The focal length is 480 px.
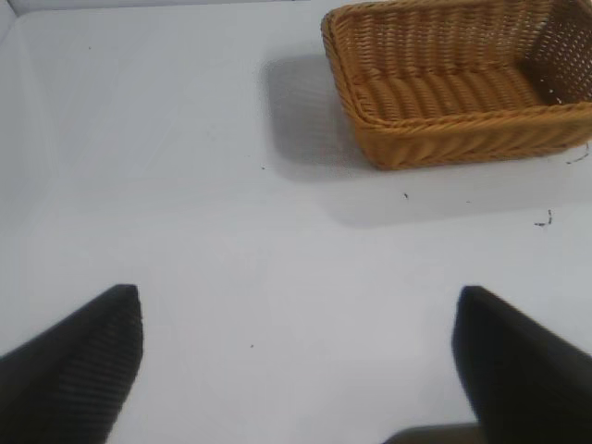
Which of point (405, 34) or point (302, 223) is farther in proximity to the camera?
point (405, 34)

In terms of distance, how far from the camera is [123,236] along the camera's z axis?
0.398 metres

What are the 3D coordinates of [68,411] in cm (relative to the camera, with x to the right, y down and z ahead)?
(-4.2, 3.7, 8.8)

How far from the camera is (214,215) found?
0.409 m

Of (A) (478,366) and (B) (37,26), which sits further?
(B) (37,26)

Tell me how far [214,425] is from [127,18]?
49.2cm

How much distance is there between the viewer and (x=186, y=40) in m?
0.564

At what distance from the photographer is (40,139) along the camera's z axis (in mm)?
466

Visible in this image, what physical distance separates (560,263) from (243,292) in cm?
25.0

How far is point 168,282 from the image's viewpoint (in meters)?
0.371

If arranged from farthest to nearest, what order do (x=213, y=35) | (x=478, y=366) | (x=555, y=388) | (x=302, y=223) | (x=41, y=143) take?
(x=213, y=35), (x=41, y=143), (x=302, y=223), (x=478, y=366), (x=555, y=388)

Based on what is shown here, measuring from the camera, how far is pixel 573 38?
1.515 ft

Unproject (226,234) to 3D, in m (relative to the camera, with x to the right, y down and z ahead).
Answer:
(-0.063, 0.021, 0.397)

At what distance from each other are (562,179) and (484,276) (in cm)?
13.6

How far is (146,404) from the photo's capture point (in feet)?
1.040

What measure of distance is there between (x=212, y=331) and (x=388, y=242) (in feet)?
0.510

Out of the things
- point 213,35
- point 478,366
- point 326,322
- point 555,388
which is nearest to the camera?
point 555,388

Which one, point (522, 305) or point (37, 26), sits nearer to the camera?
point (522, 305)

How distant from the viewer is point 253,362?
333mm

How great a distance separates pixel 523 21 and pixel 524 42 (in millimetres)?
23

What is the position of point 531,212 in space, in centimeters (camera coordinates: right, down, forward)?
(19.6, 0.2, 41.1)

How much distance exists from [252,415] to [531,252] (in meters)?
0.250

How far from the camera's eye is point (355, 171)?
436 millimetres
